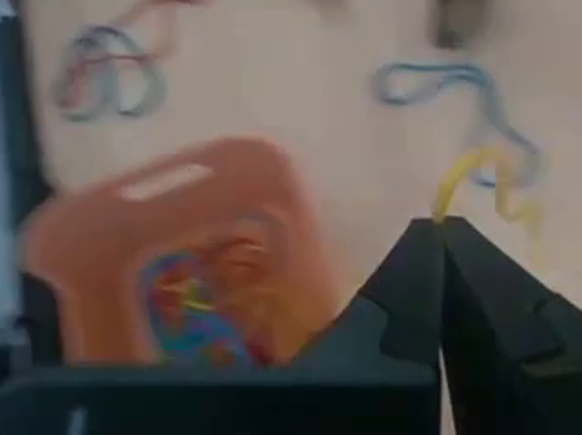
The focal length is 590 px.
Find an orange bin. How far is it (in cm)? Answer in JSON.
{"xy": [174, 252], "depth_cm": 35.2}
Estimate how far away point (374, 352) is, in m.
0.06
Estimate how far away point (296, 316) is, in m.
0.33
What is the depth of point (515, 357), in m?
0.06
